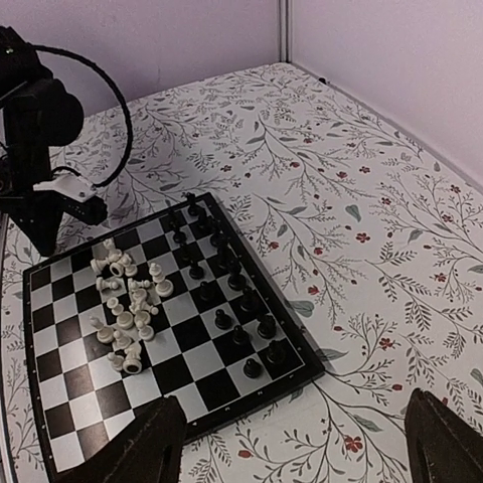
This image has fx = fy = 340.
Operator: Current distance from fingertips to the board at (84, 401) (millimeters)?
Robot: About 272 mm from the board at (84, 401).
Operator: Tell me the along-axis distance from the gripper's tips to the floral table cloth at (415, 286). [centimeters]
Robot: Around 24.6 cm forward.
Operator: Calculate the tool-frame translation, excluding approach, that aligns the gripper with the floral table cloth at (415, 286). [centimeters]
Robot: The in-plane displacement from the gripper axis to the floral table cloth at (415, 286) amounts to 14.2 cm to the right and 11.7 cm down.
